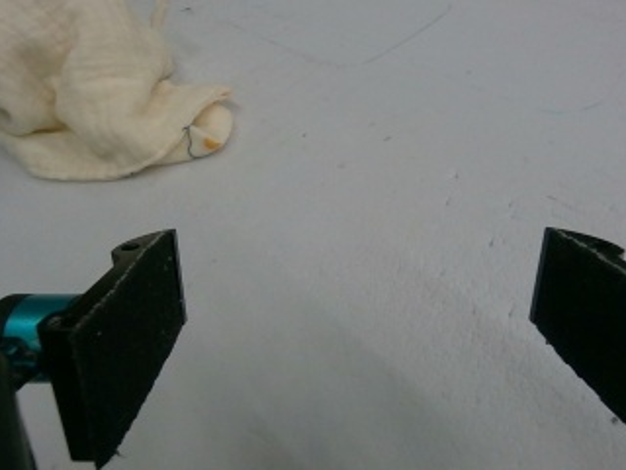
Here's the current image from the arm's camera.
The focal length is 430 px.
[INFO] pixel 216,198 depth (from camera): 19.8 centimetres
[INFO] pixel 503,245 depth value: 17.5 centimetres
[INFO] pixel 533,408 vs pixel 398,94 nearer camera: pixel 533,408
[INFO] which nearer pixel 323,451 vs pixel 247,91: pixel 323,451
[INFO] distance from camera to pixel 587,359: 8.1 centimetres
[INFO] dist pixel 216,198 to pixel 247,91: 9.3 centimetres
